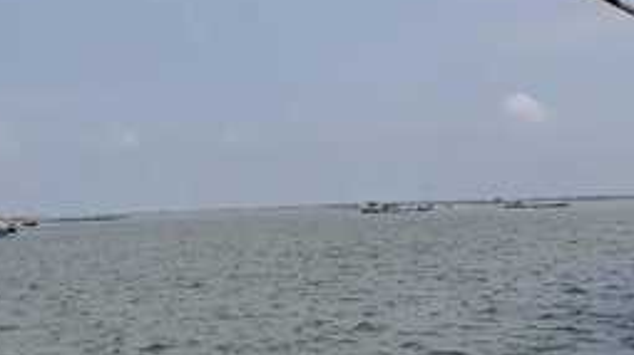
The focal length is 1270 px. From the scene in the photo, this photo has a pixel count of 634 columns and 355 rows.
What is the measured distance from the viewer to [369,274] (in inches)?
1794

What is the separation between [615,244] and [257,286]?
31.8 metres

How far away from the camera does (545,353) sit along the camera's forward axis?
1854 centimetres

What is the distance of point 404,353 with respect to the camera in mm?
20060

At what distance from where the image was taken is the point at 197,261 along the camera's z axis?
6585cm

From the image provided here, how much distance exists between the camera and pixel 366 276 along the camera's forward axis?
43.9 meters

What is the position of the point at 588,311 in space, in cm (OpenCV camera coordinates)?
(536, 265, 2517)

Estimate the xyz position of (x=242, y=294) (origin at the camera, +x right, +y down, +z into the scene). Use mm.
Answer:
(-2165, 3388, 37266)

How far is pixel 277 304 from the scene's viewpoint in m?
32.4

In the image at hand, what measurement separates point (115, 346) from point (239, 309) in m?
7.88

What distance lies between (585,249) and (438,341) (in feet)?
135

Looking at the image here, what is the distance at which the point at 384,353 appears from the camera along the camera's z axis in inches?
800

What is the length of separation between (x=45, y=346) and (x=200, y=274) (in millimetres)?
27397

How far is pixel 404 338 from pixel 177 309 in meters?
11.4

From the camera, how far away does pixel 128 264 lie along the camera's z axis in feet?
219

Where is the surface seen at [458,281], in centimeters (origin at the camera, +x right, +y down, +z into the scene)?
(435, 319, 3904)

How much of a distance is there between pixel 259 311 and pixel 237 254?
44199 mm

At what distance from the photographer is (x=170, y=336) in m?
24.9
